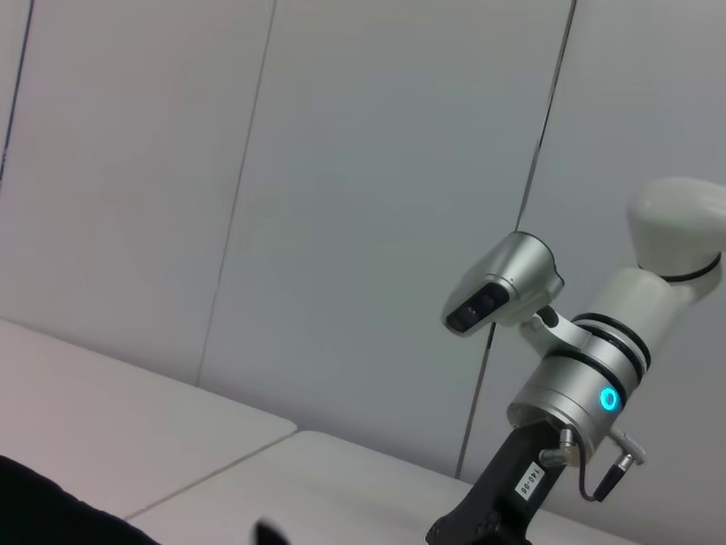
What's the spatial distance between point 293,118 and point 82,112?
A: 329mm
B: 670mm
A
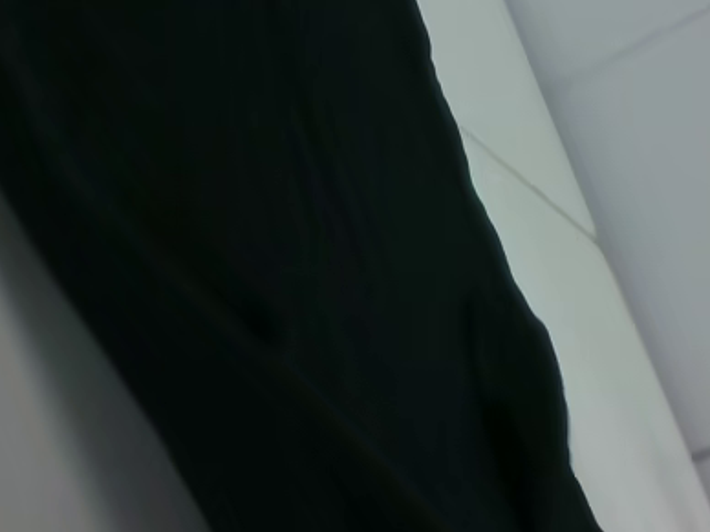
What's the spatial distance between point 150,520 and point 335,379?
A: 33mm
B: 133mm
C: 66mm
B
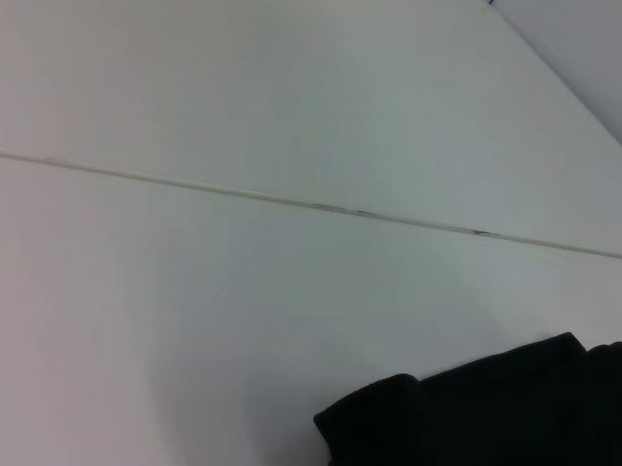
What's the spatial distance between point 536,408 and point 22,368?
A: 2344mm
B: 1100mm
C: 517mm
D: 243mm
D
